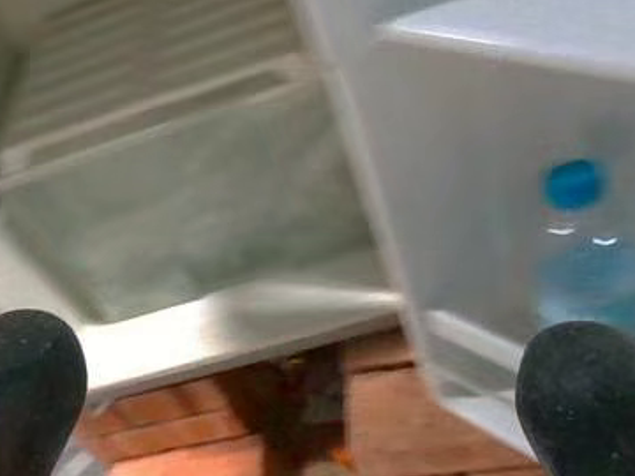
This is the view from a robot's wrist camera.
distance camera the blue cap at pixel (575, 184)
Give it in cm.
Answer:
38.2 centimetres
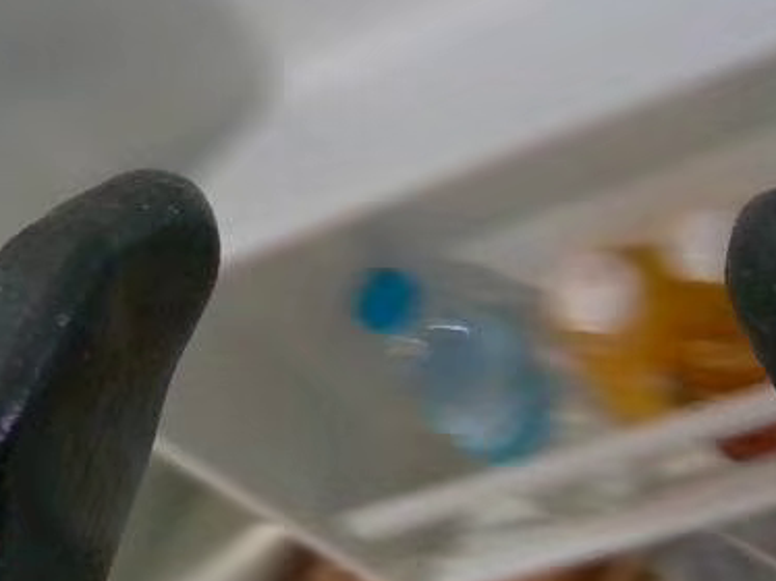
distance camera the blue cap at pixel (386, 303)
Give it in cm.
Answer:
41.7 centimetres
